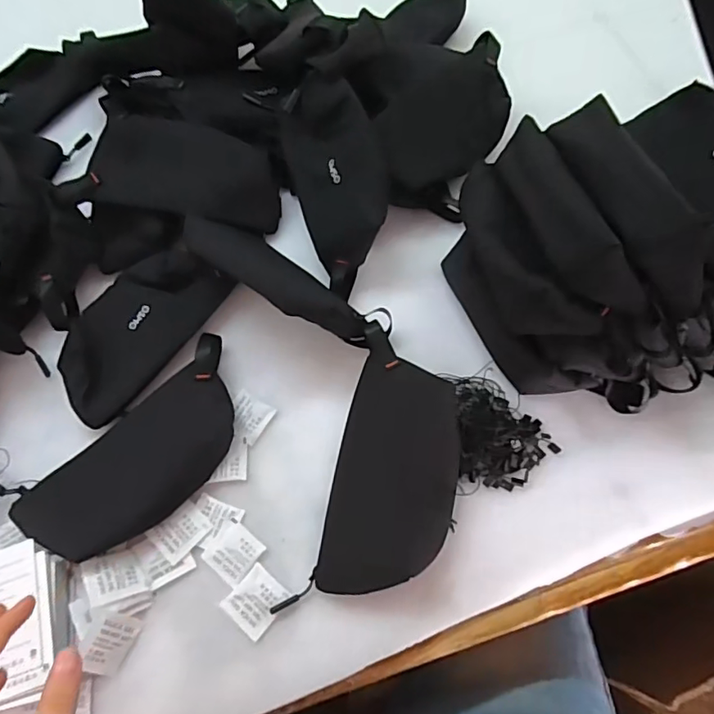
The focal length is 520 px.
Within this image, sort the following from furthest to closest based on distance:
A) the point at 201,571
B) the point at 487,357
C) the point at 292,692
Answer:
the point at 487,357 → the point at 201,571 → the point at 292,692

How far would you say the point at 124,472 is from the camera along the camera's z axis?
409 millimetres

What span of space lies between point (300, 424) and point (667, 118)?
410mm

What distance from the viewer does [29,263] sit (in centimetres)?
50.3

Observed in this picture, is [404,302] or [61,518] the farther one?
[404,302]

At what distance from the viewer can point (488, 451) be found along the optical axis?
1.437 ft

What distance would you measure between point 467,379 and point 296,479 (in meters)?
0.175

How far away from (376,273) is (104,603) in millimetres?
365

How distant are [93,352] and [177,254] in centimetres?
12.4

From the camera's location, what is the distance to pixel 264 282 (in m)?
0.441

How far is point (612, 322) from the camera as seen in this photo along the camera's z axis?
0.387 meters

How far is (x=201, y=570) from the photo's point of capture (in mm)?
420

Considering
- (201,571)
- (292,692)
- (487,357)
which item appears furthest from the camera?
(487,357)

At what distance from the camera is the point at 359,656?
38.7cm

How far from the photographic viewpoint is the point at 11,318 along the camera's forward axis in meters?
0.492

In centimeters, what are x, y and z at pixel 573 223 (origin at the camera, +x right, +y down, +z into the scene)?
(15.2, -9.4, 36.5)

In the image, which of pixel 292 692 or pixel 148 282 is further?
pixel 148 282

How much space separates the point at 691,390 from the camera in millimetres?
450

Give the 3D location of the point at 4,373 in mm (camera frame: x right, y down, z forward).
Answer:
(-329, 16, 484)

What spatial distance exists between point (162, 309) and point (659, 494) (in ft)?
1.554

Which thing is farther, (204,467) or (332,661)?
(204,467)

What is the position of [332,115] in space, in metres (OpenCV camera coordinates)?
(-0.023, -0.233, 0.501)

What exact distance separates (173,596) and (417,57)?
0.560m
